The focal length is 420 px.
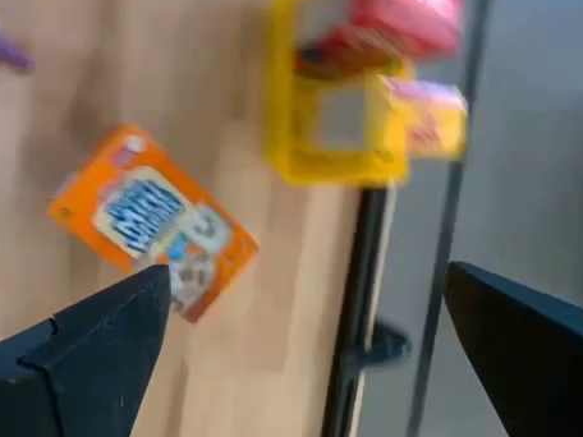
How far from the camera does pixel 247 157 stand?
33.1 centimetres

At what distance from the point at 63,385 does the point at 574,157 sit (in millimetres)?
2518

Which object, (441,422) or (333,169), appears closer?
(333,169)

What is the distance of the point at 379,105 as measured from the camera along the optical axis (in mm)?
229

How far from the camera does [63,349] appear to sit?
0.062 meters

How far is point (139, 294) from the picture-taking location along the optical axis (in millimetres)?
86

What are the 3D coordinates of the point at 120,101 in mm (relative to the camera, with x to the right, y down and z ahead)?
(-118, -81, 280)

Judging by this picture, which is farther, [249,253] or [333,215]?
[333,215]

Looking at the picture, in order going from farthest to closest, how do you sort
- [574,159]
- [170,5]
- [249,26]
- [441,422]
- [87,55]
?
[574,159] > [441,422] > [249,26] > [170,5] > [87,55]

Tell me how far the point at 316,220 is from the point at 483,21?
170.2 cm

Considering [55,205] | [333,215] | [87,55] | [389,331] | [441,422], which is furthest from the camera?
[441,422]

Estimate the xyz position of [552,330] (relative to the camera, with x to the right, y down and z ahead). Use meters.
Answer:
(0.045, 0.019, 0.073)

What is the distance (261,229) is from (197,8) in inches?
6.87

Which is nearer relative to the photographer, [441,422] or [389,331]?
[389,331]

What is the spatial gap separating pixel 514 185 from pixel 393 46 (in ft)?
6.219

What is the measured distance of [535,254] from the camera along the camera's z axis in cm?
202.7

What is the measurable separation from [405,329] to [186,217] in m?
1.556

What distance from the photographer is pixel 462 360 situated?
186.1 centimetres

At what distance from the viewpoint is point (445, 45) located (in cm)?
25.2

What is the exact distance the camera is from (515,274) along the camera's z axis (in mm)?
1973

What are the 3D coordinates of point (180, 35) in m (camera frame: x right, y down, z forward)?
(-0.080, -0.132, 0.294)

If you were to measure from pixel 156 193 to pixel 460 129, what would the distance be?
0.193 metres

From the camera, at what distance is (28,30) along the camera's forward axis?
24.9 cm
